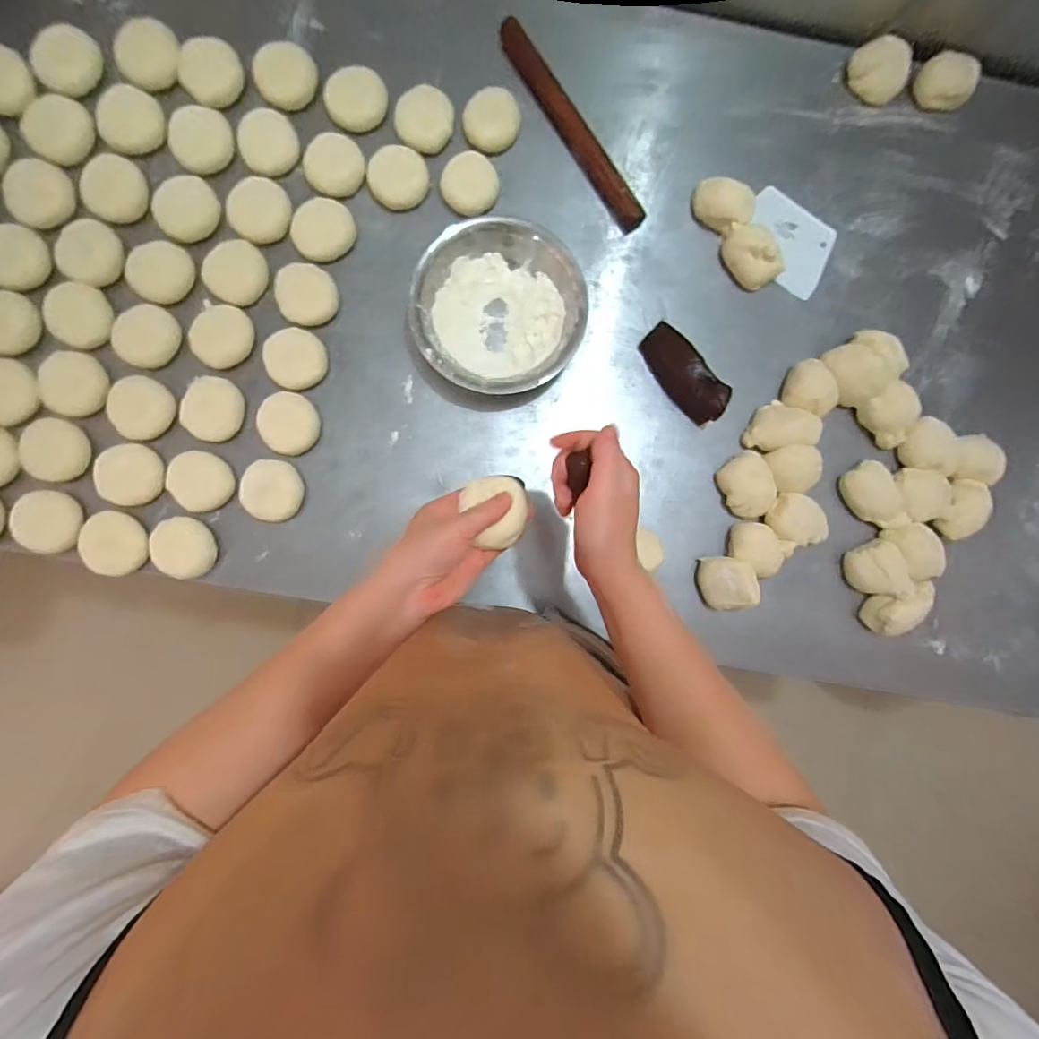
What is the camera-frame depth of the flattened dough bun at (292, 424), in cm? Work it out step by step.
Edges: (255, 424), (321, 424)
Real span across the view ≈ 7.4 cm
Span in the image = 321 - 255 = 66 px
Focal length ≈ 500 px
Depth = focal length · real span / span in the image = 500 · 7.4 / 66 = 56.1 cm
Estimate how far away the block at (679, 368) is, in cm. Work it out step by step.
Edges: (647, 333), (721, 416)
Real span across the view ≈ 13.2 cm
Span in the image = √((721 - 647)² + (416 - 333)²) = 111 px
Depth = focal length · real span / span in the image = 500 · 13.2 / 111 = 59.5 cm
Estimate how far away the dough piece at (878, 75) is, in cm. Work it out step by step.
Edges: (878, 36), (878, 107)
Real span across the view ≈ 8.6 cm
Span in the image = 107 - 36 = 71 px
Depth = focal length · real span / span in the image = 500 · 8.6 / 71 = 60.6 cm
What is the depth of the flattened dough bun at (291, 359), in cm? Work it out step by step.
Edges: (261, 359), (328, 359)
Real span across the view ≈ 7.6 cm
Span in the image = 328 - 261 = 67 px
Depth = focal length · real span / span in the image = 500 · 7.6 / 67 = 56.7 cm
